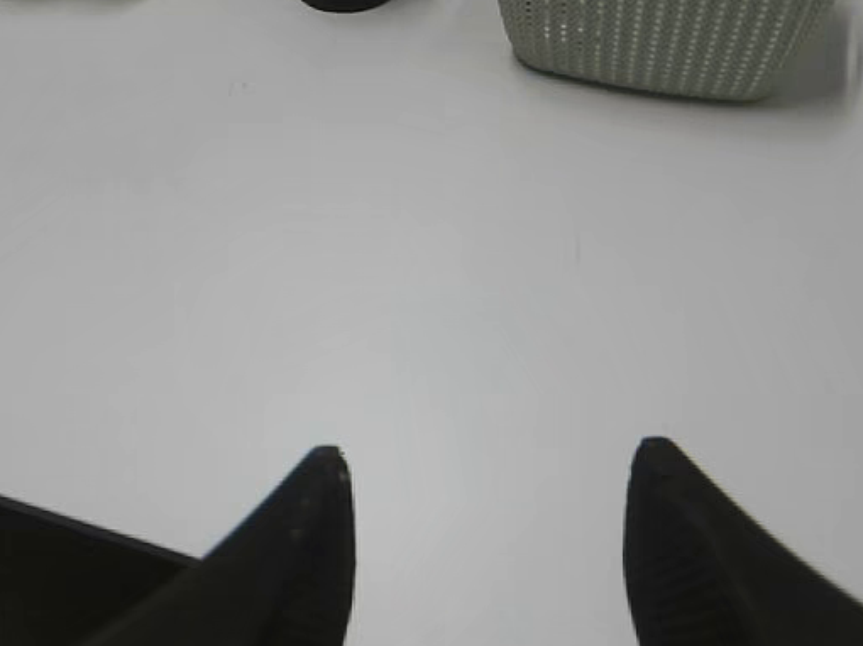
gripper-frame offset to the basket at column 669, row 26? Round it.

right 0.11 m, up 0.04 m, forward 0.39 m

